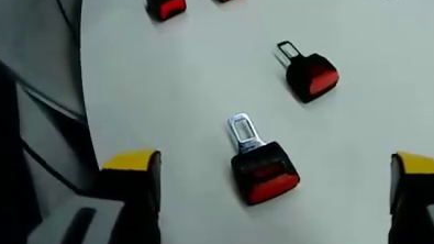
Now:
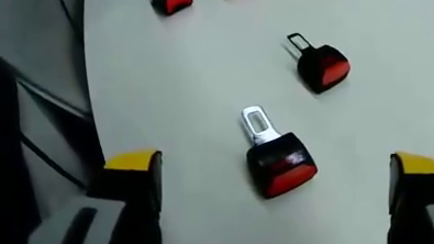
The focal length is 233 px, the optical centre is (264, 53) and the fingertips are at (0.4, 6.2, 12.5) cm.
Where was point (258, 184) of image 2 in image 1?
[242, 191]
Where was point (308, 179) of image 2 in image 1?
[290, 188]
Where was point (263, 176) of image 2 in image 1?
[246, 183]
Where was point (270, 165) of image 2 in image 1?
[253, 173]
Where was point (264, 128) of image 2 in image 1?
[249, 135]
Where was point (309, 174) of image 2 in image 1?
[291, 183]
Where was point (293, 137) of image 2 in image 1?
[277, 147]
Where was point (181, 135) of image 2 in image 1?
[172, 140]
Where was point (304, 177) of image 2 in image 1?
[287, 186]
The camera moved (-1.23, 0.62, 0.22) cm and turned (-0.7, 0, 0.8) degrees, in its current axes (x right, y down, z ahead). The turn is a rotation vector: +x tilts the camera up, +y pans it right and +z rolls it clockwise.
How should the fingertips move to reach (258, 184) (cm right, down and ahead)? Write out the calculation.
In image 1: (242, 191)
Lens distortion: too large to triangulate
Depth by eye ≈ 17.6 cm
Right of the camera ≈ -0.5 cm
Down from the camera ≈ 11.1 cm
From the fingertips = (right, down, depth) - fingertips = (-0.5, 11.1, 17.6) - (0.4, 6.2, 12.5) = (-0.9, 4.9, 5.1) cm
Between the fingers? no
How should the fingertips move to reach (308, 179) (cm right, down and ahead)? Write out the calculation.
In image 1: (290, 188)
Lens distortion: too large to triangulate
Depth by eye ≈ 17.8 cm
Right of the camera ≈ 3.8 cm
Down from the camera ≈ 10.9 cm
From the fingertips = (right, down, depth) - fingertips = (3.8, 10.9, 17.8) - (0.4, 6.2, 12.5) = (3.4, 4.7, 5.3) cm
Between the fingers? no
